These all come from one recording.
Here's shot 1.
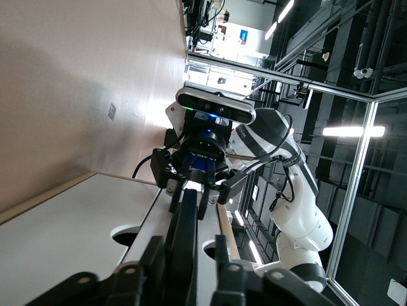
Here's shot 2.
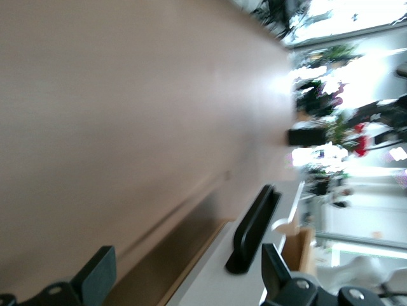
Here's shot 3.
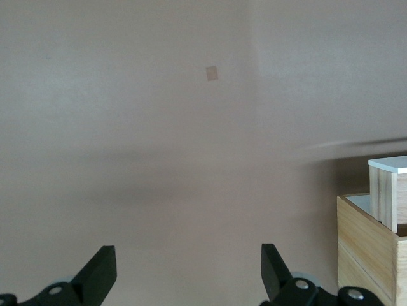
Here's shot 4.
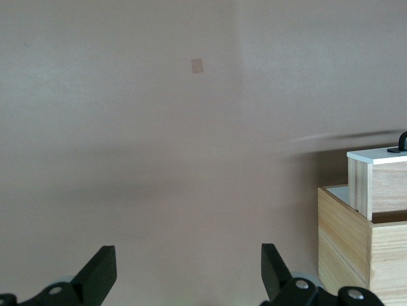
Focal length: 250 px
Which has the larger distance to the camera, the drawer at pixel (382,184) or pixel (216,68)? pixel (216,68)
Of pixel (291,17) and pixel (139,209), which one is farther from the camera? pixel (139,209)
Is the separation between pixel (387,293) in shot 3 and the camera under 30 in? yes
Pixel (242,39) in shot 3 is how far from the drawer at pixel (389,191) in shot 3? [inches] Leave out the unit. 15.9
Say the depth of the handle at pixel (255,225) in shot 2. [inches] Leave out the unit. 14.7
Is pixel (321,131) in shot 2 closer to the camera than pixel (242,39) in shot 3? no
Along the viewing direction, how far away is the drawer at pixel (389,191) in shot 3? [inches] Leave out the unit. 16.1
